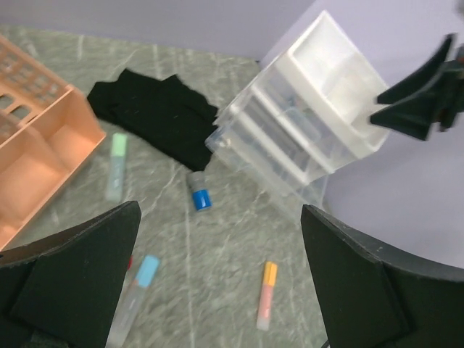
In gripper-forward terms, how far away is the yellow marker at (263, 322) from the tips in inches?
1.3
Quick check: the green highlighter at (114, 186) or the blue-capped marker at (196, 179), which is closer to the claw?
green highlighter
Left or right of the gripper: the yellow marker at (263, 322)?
right
